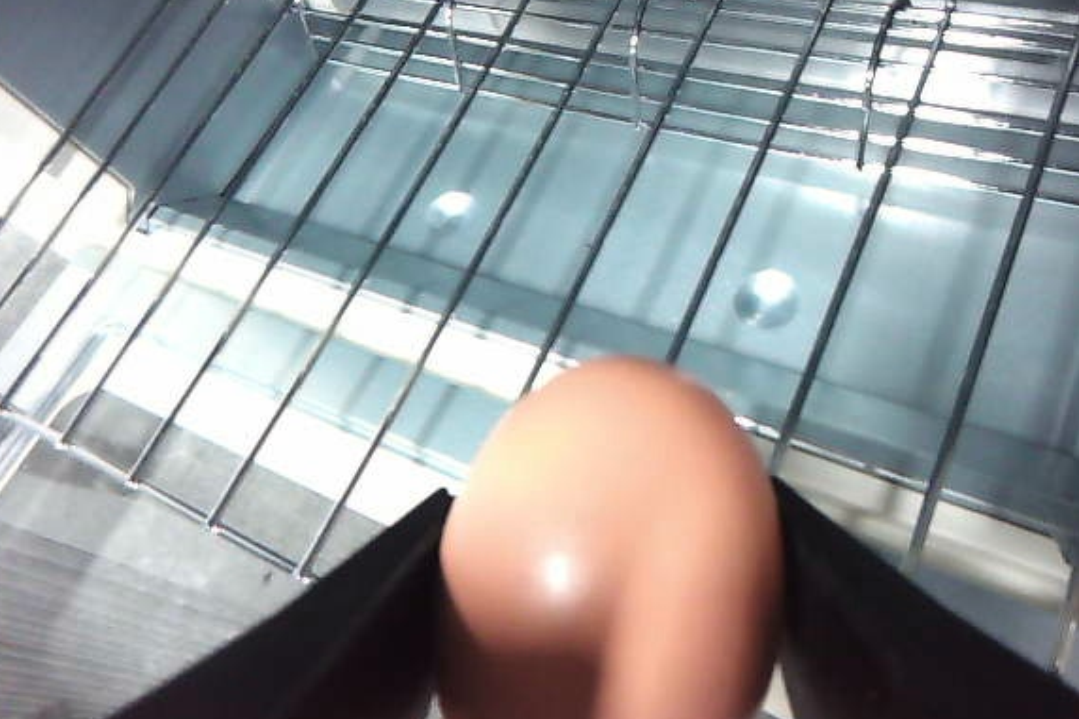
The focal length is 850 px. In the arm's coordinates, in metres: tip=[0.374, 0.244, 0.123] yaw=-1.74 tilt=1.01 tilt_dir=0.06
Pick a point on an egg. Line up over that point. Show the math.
Egg: at (610, 557)
Where the gripper would land: (612, 511)
Gap right in the picture ≈ 0.010 m
Gap up in the picture ≈ -0.018 m
Picture right, in the arm's axes = (cos(yaw), sin(yaw)) = (cos(-1.74), sin(-1.74)) = (-0.168, -0.986)
Picture up, in the arm's axes = (-sin(yaw), cos(yaw)) = (0.986, -0.168)
Move = gap right * picture right + gap up * picture up = 0.010 * (-0.168, -0.986) + (-0.018) * (0.986, -0.168) = (-0.019, -0.007) m
Goal = tip + move = (0.374, 0.244) + (-0.019, -0.007) = (0.355, 0.237) m
Distance to move = sqrt((-0.019)^2 + (-0.007)^2) = 0.02025 m
Lined up before the move (within 0.02 m)? 0.02025 >= 0.02, so no
